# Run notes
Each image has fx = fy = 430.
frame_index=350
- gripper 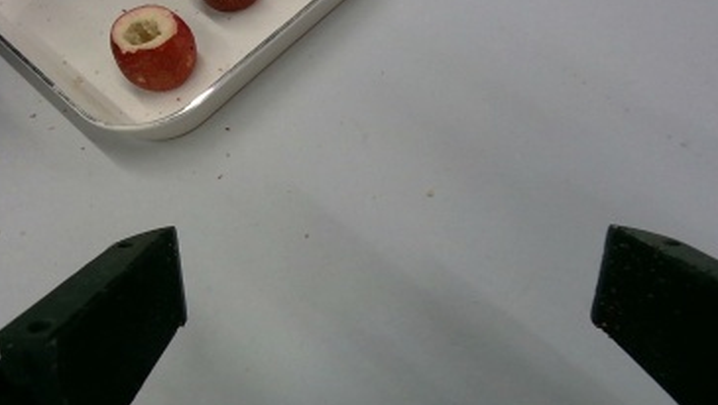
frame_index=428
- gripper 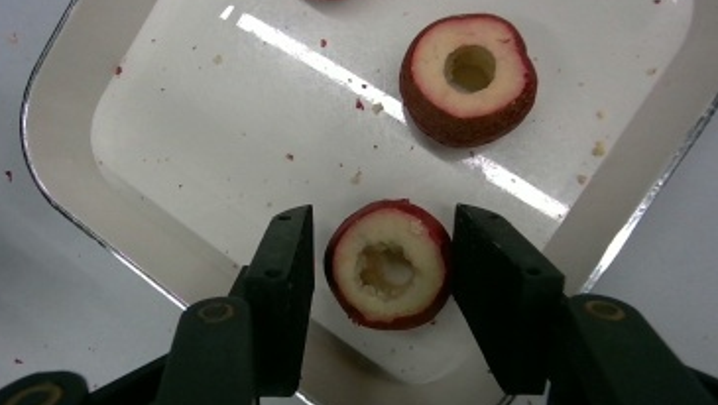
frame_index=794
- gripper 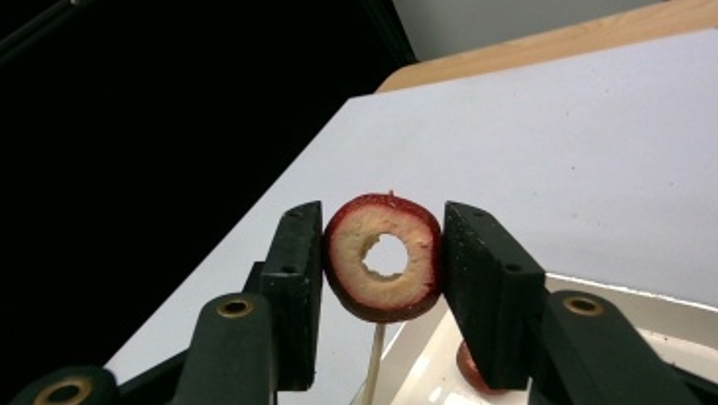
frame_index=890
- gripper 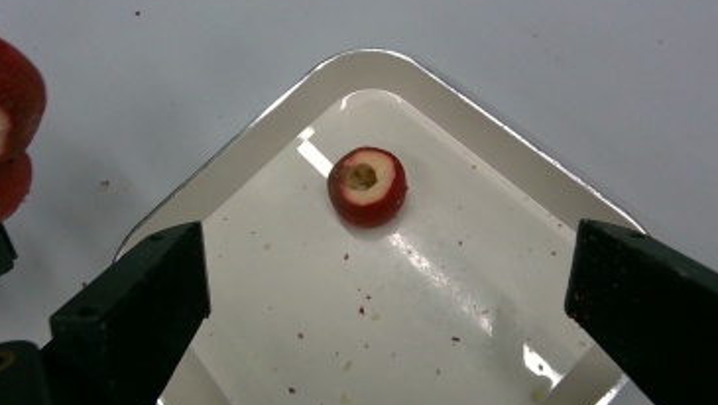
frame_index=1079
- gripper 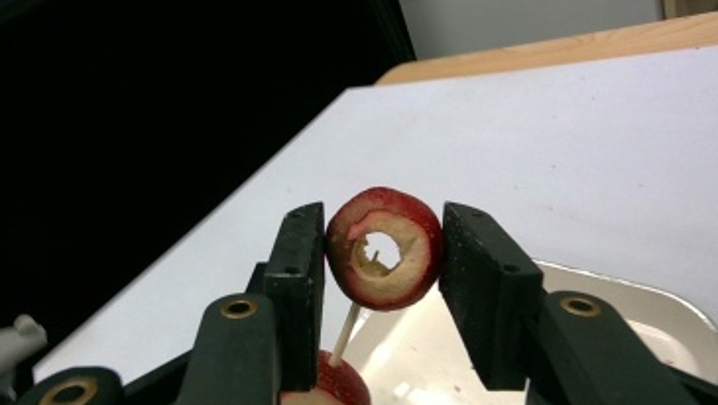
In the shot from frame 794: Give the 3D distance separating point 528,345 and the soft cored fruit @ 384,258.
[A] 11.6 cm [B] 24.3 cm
B
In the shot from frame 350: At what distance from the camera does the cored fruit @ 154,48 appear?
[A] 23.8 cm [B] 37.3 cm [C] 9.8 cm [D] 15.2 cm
D
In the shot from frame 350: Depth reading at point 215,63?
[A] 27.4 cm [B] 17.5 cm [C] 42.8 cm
B
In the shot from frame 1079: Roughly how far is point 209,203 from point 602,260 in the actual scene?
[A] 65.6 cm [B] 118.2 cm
B
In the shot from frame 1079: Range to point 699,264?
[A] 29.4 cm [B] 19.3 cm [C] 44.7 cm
B
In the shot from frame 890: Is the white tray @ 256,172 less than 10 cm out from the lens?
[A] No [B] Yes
A
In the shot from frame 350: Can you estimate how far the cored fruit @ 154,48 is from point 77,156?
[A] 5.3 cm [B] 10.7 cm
A
